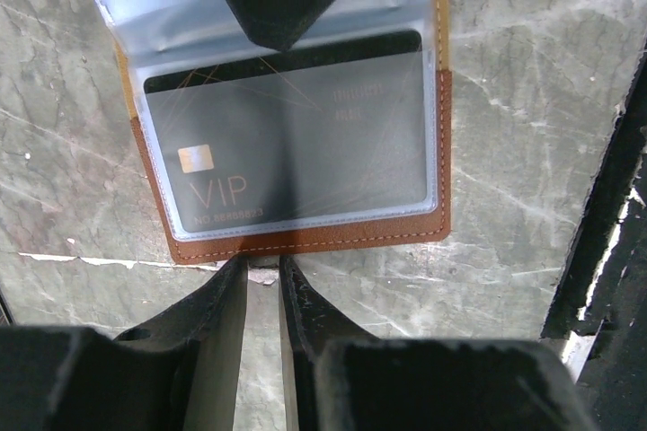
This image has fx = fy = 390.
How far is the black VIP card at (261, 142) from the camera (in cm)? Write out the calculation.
Actual size ≈ 8.5 cm
Edges: (163, 159), (424, 115)
Size in pixels = √((424 - 163)² + (159 - 115)²) = 265 px
Distance from the camera = focal length · actual size / size in pixels = 390 · 8.5 / 265 = 12.5 cm
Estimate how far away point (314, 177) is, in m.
0.130
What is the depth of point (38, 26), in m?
0.128
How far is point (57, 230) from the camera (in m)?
0.157
